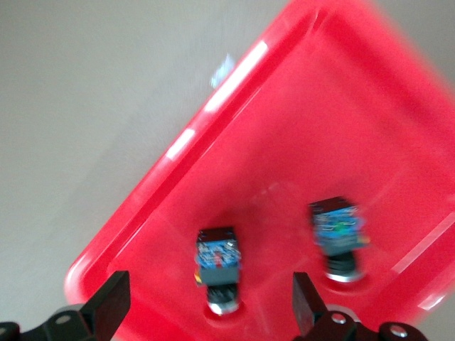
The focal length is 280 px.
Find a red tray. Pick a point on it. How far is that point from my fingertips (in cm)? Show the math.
Where the fingertips would meet: at (212, 277), depth: about 16.4 cm
Red tray: at (330, 110), depth: about 23.0 cm
Forward = object depth - fingertip depth = 23.0 - 16.4 = 6.6 cm
Right of the fingertips: about 9.5 cm
Down from the fingertips: about -11.5 cm
Distance = sqrt(forward^2 + right^2 + down^2) = sqrt(6.6^2 + 9.5^2 + (-11.5)^2) = 16.3 cm
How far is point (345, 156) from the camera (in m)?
0.239
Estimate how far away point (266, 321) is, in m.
0.270
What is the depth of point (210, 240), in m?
0.232
